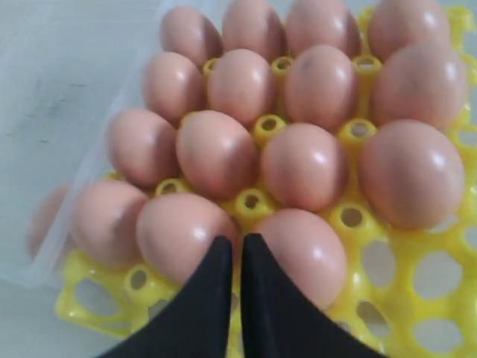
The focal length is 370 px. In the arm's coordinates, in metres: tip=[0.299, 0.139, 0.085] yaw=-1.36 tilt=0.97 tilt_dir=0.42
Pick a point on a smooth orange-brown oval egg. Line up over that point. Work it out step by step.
Smooth orange-brown oval egg: pixel (218, 152)
Where the gripper would land: (282, 317)
Gap right in the picture ~ -0.009 m
Gap up in the picture ~ 0.045 m
Picture right, in the arm's axes = (cos(yaw), sin(yaw)) = (cos(-1.36), sin(-1.36)) = (0.209, -0.978)
Picture up, in the arm's axes = (-sin(yaw), cos(yaw)) = (0.978, 0.209)
Move = gap right * picture right + gap up * picture up = -0.009 * (0.209, -0.978) + 0.045 * (0.978, 0.209) = (0.042, 0.018) m
New position = tip + move = (0.299, 0.139) + (0.042, 0.018) = (0.341, 0.157) m
Length of the move = sqrt(0.042**2 + 0.018**2) = 0.046 m
Already lined up (within 0.02 m)? 0.046 >= 0.02, so no
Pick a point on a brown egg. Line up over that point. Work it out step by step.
Brown egg: pixel (411, 171)
Where the gripper would land: (282, 317)
Gap right in the picture ~ 0.060 m
Gap up in the picture ~ 0.026 m
Picture right, in the arm's axes = (cos(yaw), sin(yaw)) = (cos(-1.36), sin(-1.36)) = (0.209, -0.978)
Picture up, in the arm's axes = (-sin(yaw), cos(yaw)) = (0.978, 0.209)
Move = gap right * picture right + gap up * picture up = 0.060 * (0.209, -0.978) + 0.026 * (0.978, 0.209) = (0.038, -0.053) m
New position = tip + move = (0.299, 0.139) + (0.038, -0.053) = (0.337, 0.086) m
Length of the move = sqrt(0.038**2 + (-0.053)**2) = 0.065 m
Already lined up (within 0.02 m)? 0.065 >= 0.02, so no
